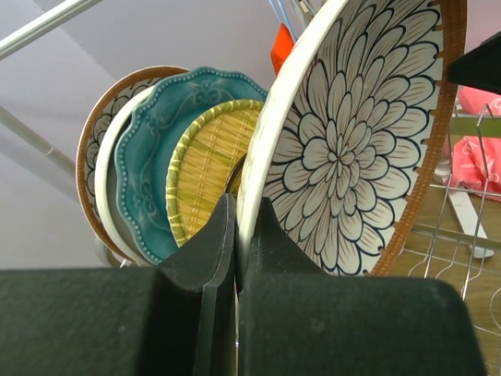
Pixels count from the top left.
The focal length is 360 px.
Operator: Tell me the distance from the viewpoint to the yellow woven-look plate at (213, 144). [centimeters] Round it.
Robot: 33cm.
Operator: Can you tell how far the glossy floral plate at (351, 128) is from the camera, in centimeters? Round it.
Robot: 20cm.
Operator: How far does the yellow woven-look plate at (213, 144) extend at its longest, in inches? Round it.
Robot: 5in.
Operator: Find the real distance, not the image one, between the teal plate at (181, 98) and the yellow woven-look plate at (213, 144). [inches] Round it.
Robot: 2in.
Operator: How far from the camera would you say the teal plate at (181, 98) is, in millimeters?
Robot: 326mm.
